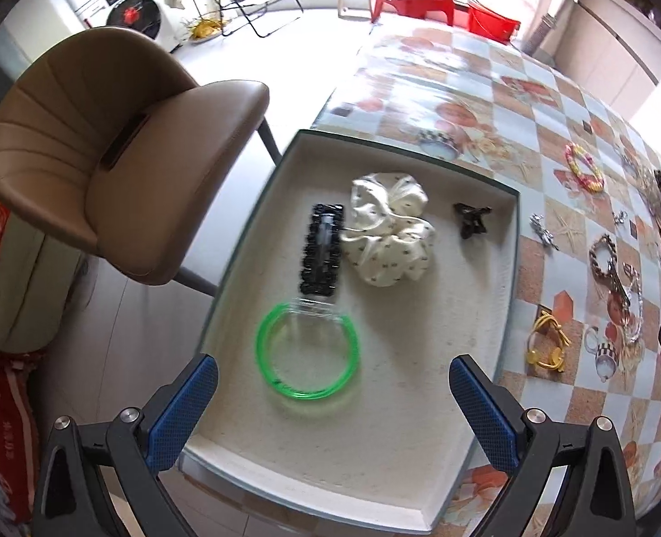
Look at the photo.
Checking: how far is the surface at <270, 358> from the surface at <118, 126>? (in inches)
My estimate is 30 in.
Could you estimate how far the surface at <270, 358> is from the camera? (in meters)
Depth: 0.21 m.
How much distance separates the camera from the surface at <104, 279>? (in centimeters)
Maybe 90 cm.
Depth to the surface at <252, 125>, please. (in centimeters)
Roughly 49 cm from the viewpoint.
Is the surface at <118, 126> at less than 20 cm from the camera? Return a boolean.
False
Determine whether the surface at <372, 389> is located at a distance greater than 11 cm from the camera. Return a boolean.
True
